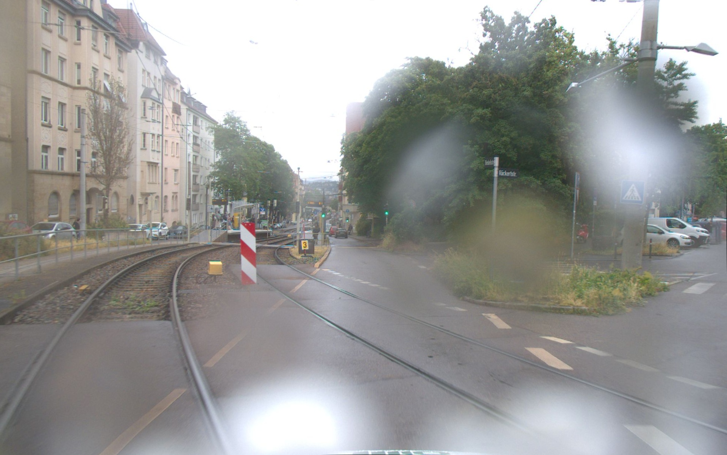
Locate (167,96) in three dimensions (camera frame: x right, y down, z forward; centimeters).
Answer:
(-2495, -1497, 7572)

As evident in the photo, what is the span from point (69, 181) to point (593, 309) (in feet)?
154

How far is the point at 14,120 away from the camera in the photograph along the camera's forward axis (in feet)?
140

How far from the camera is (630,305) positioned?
39.9 ft

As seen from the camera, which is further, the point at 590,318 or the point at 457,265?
the point at 457,265

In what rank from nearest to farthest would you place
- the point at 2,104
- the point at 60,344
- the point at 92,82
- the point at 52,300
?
the point at 60,344, the point at 52,300, the point at 2,104, the point at 92,82

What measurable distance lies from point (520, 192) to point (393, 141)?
21.5 m

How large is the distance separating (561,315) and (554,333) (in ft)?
6.01

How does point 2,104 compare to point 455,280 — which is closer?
point 455,280

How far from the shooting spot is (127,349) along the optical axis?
6.61 meters

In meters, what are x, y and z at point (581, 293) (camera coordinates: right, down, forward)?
(4.26, 1.33, 12.29)

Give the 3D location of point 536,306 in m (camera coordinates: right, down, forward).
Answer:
(3.08, 1.46, 11.28)

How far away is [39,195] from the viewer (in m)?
44.0

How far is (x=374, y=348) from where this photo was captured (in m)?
7.22

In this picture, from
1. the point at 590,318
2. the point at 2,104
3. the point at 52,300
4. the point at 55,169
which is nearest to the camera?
the point at 590,318

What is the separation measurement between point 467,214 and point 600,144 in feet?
45.7

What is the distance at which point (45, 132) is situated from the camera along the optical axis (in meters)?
44.4

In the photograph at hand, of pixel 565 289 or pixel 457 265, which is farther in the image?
pixel 457 265

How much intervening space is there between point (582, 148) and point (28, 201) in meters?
37.7

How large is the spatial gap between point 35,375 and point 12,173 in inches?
1581

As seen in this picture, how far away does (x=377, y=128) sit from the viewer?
5189 cm

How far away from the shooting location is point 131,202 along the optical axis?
65.1 meters

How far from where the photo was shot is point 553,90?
99.1ft
